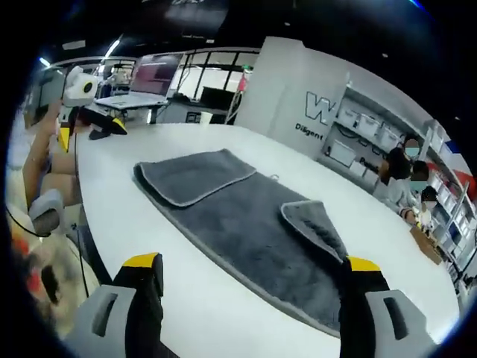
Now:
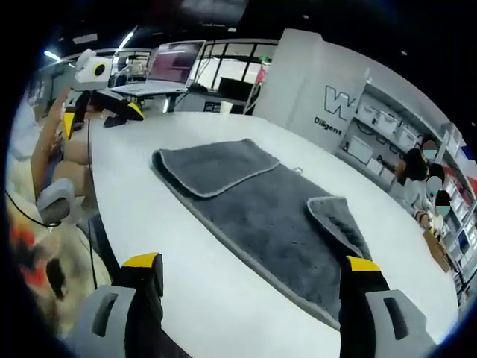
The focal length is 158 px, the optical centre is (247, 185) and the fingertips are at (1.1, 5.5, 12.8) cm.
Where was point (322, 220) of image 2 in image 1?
[297, 224]
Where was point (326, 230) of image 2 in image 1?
[300, 234]
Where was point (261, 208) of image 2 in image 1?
[235, 215]
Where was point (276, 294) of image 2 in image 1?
[249, 294]
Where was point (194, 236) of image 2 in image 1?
[172, 242]
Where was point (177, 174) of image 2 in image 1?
[156, 186]
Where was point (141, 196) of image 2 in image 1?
[124, 206]
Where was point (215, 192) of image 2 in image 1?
[191, 201]
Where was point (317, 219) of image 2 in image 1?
[290, 223]
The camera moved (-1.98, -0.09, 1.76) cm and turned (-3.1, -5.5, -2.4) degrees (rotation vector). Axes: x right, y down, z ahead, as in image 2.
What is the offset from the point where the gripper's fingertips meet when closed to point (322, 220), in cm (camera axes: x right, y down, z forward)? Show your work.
Same point in image 1: (297, 224)
Lens distortion: too large to triangulate
Estimated depth ≈ 28.3 cm
Right of the camera ≈ 15.0 cm
Down from the camera ≈ 6.8 cm
Offset = (right, down, depth) - fingertips = (15.0, 6.8, 28.3) - (1.1, 5.5, 12.8) = (13.9, 1.3, 15.5) cm
If I closed now, would that point be between the fingertips? no
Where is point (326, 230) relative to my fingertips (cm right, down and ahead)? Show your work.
Same point in image 1: (300, 234)
Lens distortion: too large to triangulate
Estimated depth ≈ 25.2 cm
Right of the camera ≈ 14.4 cm
Down from the camera ≈ 8.2 cm
Offset = (right, down, depth) - fingertips = (14.4, 8.2, 25.2) - (1.1, 5.5, 12.8) = (13.3, 2.7, 12.4) cm
If I closed now, would that point be between the fingertips? no
